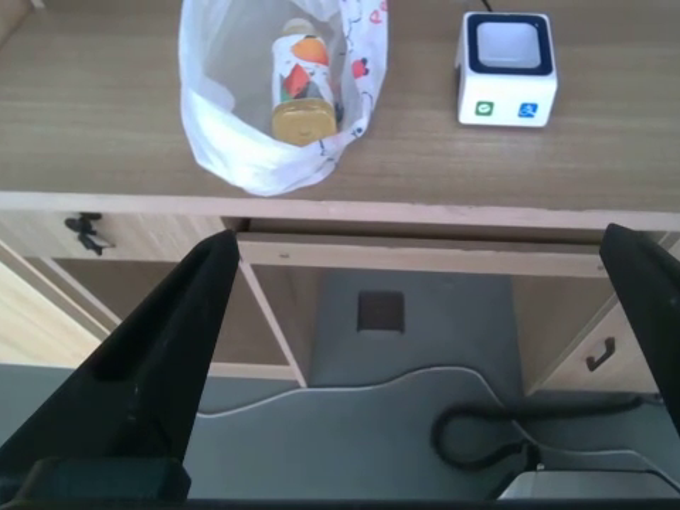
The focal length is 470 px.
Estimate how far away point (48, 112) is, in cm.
53.4
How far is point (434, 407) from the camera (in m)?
1.062
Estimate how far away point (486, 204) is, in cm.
45.3
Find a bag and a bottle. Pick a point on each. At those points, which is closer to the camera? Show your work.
Bag: pixel (230, 29), depth: about 51.3 cm
Bottle: pixel (303, 91), depth: about 44.9 cm
Comparison: 44.9 < 51.3
Closer to the camera: bottle
